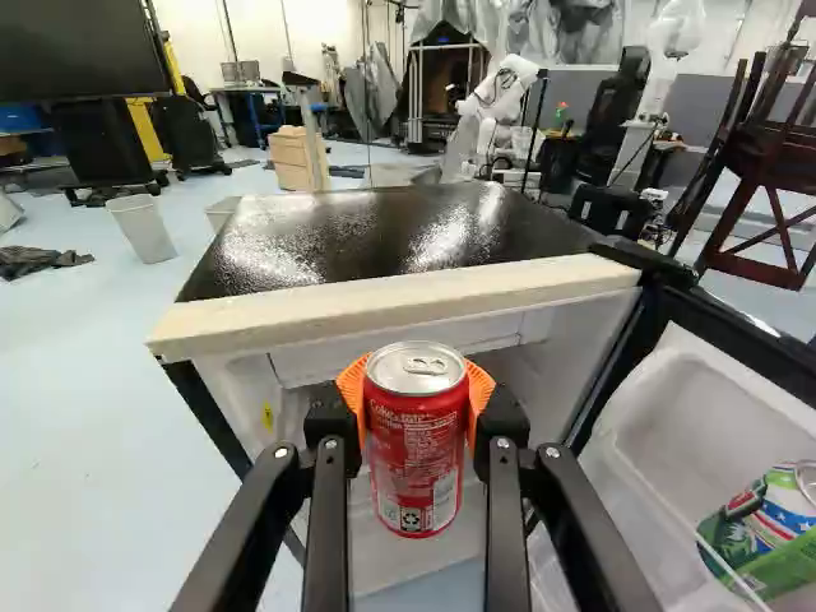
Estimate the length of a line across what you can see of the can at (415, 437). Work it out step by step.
Real span ≈ 11.2 cm
Opposite edges: (415, 341), (415, 537)
Span in pixels = 537 − 341 = 196 px
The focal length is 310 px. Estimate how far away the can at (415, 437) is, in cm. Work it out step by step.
Depth = focal length × real span ÷ span in pixels = 310 × 11.2 ÷ 196 = 17.7 cm
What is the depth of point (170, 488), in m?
0.88
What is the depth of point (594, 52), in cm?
309.4
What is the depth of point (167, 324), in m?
0.23
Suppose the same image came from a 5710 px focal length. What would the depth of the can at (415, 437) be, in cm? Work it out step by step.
Depth = focal length × real span ÷ span in pixels = 5710 × 11.2 ÷ 196 = 326.3 cm
